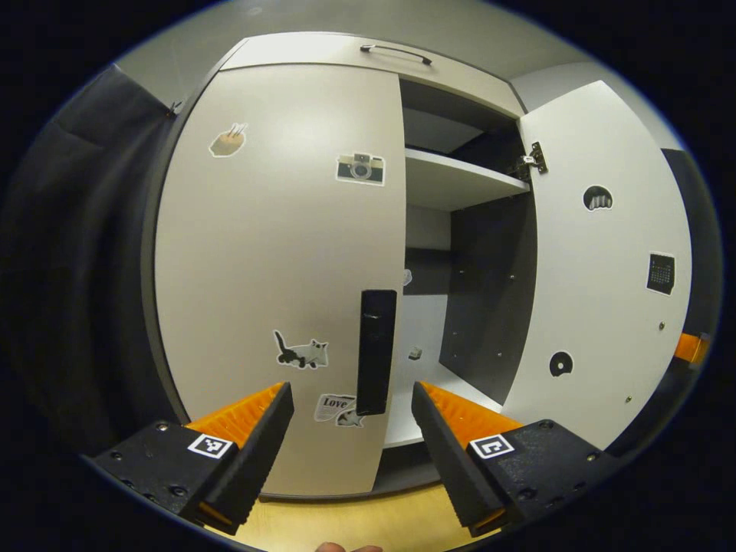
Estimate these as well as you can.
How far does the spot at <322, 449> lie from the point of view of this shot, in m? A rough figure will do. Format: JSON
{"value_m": 0.23}

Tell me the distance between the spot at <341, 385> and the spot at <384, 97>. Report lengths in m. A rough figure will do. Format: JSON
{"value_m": 0.37}

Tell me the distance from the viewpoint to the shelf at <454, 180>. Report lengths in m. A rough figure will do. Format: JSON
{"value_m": 0.34}

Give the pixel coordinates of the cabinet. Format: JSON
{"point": [216, 268]}

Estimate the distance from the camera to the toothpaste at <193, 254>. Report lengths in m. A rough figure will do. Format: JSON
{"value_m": null}

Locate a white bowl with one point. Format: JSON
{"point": null}

